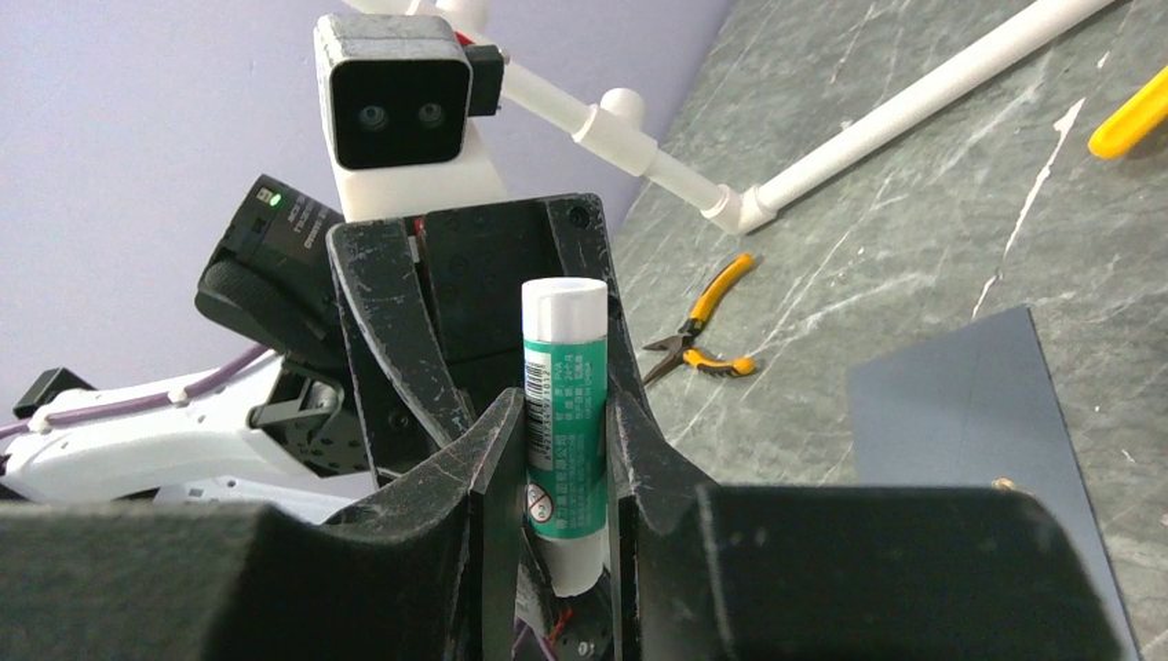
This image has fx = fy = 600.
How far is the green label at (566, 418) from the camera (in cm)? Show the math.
Physical size ≈ 4.6 cm
Opposite edges: (566, 344), (566, 537)
Size in the image = 537 - 344 = 193 px
Distance = focal length · physical size / size in the image = 600 · 4.6 / 193 = 14.3 cm
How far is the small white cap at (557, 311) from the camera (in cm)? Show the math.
Physical size ≈ 1.9 cm
Opposite edges: (522, 311), (606, 311)
Size in the image = 606 - 522 = 84 px
Distance = focal length · physical size / size in the image = 600 · 1.9 / 84 = 13.6 cm
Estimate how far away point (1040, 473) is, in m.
0.28
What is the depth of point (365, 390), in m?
0.18
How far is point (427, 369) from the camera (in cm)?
16.7
